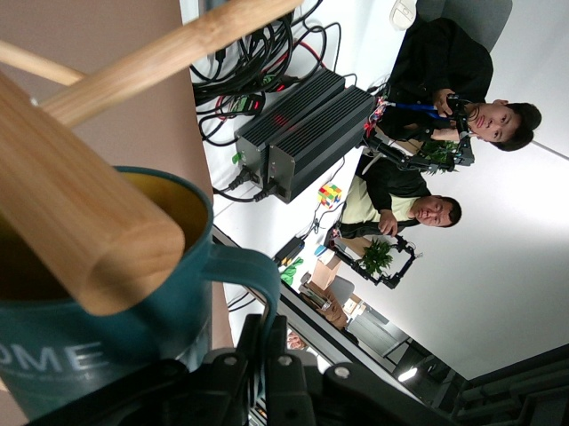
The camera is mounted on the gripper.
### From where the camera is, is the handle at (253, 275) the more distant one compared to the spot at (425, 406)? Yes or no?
yes

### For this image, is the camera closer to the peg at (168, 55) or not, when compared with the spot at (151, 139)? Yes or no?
yes

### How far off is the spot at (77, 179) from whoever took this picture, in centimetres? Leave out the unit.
7.2

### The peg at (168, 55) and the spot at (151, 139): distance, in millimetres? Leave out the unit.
368

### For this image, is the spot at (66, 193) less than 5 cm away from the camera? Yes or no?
no

